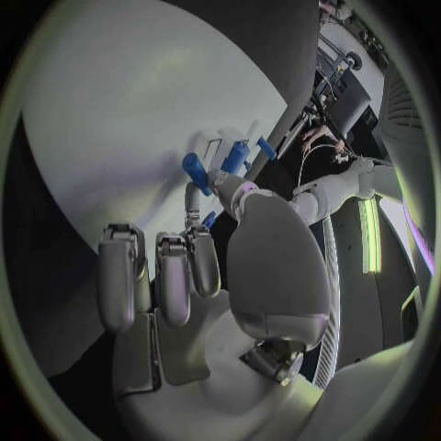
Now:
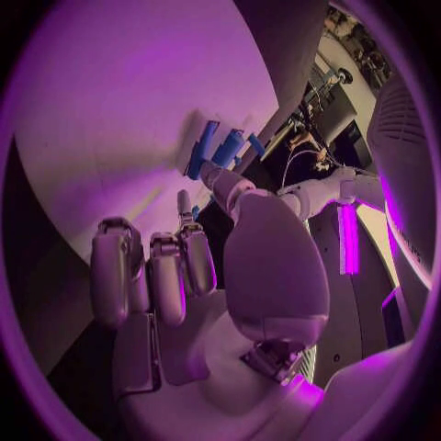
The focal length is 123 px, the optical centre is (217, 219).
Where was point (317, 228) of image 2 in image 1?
[339, 225]
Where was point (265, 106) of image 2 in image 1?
[270, 109]
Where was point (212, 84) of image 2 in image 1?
[210, 105]
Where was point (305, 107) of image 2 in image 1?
[317, 98]
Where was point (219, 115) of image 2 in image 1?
[222, 131]
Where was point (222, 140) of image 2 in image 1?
[227, 151]
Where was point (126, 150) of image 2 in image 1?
[141, 176]
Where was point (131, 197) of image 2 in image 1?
[149, 211]
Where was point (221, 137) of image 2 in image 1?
[227, 149]
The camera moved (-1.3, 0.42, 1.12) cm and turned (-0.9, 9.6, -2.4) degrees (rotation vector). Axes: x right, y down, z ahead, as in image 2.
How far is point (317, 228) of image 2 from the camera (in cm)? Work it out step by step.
In image 1: (339, 225)
Lens distortion: too large to triangulate
Depth by eye ≈ 213.5 cm
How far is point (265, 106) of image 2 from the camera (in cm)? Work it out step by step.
In image 1: (270, 109)
Lens distortion: too large to triangulate
Depth by eye ≈ 16.8 cm
